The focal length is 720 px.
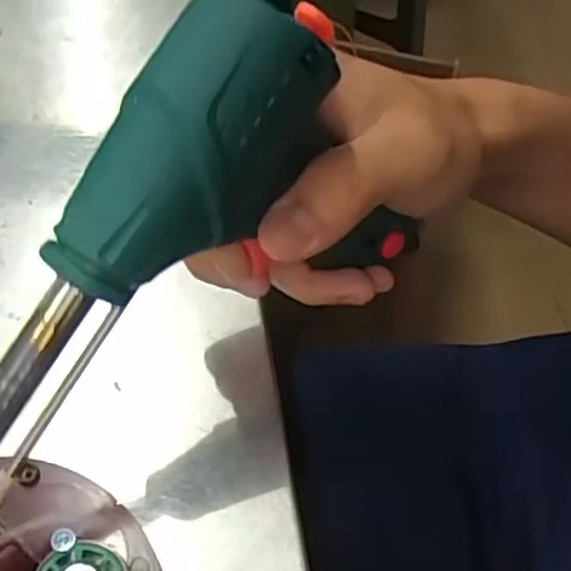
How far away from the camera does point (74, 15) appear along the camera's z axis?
0.409m

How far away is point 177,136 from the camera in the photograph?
0.175m

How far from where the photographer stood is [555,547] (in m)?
0.396

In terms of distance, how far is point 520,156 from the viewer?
297 millimetres

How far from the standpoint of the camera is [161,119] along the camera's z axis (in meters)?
0.175

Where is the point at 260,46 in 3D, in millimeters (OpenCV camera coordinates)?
(-6, -57, 174)

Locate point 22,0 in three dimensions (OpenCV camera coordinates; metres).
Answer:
(-0.150, -0.162, 0.418)

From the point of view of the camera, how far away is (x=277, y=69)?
0.585ft

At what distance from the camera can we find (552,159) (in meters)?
0.305

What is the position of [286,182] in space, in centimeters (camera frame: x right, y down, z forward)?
(0.0, -2.9, 20.9)

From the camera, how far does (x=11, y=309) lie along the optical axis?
0.971ft

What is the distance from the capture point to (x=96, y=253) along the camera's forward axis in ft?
0.591

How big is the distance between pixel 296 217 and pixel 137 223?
5.1cm
